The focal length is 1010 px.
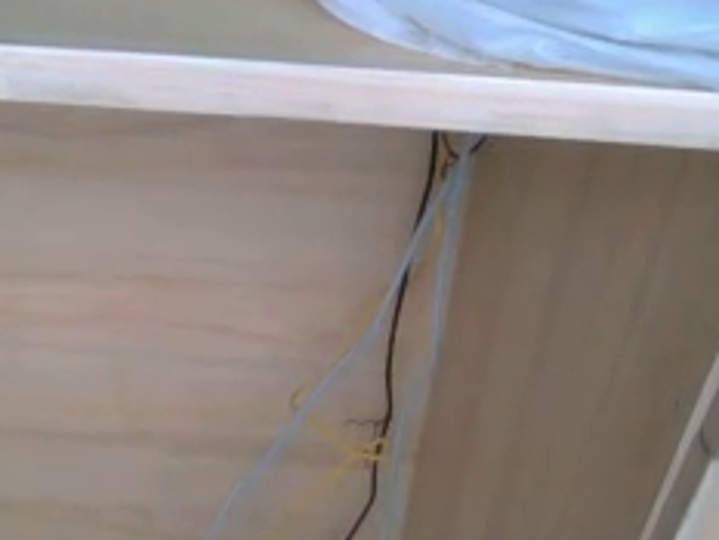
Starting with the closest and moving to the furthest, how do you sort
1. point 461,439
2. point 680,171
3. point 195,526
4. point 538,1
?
point 538,1 → point 680,171 → point 461,439 → point 195,526

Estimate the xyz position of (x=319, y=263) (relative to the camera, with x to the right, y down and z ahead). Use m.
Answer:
(-0.039, -0.004, 0.861)

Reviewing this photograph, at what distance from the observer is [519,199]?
2.145ft

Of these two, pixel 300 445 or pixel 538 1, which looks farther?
pixel 300 445

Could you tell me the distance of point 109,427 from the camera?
969 mm

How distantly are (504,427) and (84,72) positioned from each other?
1.428ft

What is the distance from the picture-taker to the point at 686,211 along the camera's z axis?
41.6 cm

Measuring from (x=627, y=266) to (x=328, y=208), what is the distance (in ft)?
1.28

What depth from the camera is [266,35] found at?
31.1 cm

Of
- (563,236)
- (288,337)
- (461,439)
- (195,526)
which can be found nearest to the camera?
(563,236)

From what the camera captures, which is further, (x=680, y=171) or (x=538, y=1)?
(x=680, y=171)

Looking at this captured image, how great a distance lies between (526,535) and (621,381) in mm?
173

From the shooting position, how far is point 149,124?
0.79 meters

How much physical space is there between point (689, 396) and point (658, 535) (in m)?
0.07

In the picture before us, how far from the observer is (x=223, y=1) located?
332 millimetres

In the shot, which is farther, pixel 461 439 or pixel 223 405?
pixel 223 405

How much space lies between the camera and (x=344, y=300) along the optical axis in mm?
883

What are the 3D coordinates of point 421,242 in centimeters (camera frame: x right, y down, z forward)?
(4.6, -2.1, 82.2)

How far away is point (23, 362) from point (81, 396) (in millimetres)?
66

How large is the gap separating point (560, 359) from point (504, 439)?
119 millimetres

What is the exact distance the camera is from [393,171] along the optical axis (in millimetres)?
811

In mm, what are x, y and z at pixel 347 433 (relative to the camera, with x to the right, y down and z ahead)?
(-17, 158, 950)

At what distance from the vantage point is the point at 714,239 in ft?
1.27
